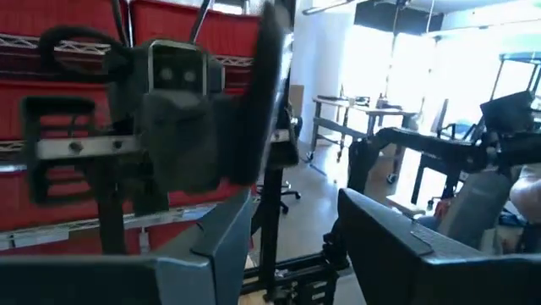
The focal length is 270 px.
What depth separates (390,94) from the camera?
4.51 meters

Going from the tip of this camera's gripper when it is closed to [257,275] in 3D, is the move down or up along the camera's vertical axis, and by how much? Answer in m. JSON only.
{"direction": "down", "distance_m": 0.310}

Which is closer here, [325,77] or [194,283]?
[194,283]

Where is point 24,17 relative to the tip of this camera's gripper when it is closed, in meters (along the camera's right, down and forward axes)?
(-0.623, -0.356, 0.560)

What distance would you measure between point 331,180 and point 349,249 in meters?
3.77

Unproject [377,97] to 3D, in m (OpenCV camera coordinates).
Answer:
(1.701, -0.932, 4.432)

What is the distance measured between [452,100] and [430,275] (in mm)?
5173

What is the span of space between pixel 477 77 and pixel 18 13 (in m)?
5.13

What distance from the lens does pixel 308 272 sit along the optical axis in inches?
30.35

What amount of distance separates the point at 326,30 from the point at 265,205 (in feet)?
13.78

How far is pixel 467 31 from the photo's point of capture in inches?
168.03

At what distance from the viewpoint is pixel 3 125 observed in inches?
27.81

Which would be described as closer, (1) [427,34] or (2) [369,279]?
(2) [369,279]

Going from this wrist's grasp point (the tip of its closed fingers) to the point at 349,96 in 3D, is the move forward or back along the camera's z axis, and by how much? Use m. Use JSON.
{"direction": "forward", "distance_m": 4.234}

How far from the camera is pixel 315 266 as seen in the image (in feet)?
2.62

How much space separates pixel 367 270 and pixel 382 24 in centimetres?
521.5

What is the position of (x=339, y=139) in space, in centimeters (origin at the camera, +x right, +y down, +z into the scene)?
(102.3, -23.2, 420.2)

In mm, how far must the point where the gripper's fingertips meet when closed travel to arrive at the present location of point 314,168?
4198

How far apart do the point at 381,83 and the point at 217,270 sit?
192.75 inches

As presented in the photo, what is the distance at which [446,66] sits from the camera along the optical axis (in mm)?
4396

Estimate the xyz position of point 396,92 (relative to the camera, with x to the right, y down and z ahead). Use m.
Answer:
(2.040, -1.019, 4.507)

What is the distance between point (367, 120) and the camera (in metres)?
3.56

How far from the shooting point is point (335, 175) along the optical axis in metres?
3.79

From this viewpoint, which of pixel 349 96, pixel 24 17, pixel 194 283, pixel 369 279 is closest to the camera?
pixel 194 283

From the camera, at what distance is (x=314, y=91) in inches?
168.10

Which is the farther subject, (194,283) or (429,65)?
(429,65)

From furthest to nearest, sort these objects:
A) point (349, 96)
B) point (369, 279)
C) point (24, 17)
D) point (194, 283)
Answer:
point (349, 96) > point (24, 17) > point (369, 279) > point (194, 283)
